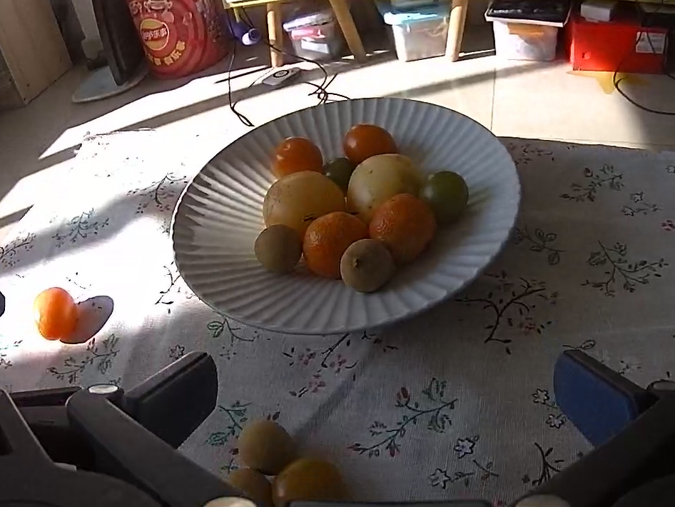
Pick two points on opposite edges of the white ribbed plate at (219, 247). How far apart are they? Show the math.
Real size ≈ 19.7 cm
Edges: (173, 243), (523, 191)
Size in pixels = √((523 - 173)² + (243 - 191)²) = 354 px
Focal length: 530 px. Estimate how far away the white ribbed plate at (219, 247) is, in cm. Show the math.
Depth = focal length × real size / size in pixels = 530 × 19.7 / 354 = 29.5 cm
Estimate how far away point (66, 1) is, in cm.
147.1
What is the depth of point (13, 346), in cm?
28.2
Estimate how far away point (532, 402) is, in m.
0.229
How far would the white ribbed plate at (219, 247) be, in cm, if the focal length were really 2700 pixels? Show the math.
Depth = focal length × real size / size in pixels = 2700 × 19.7 / 354 = 150.3 cm
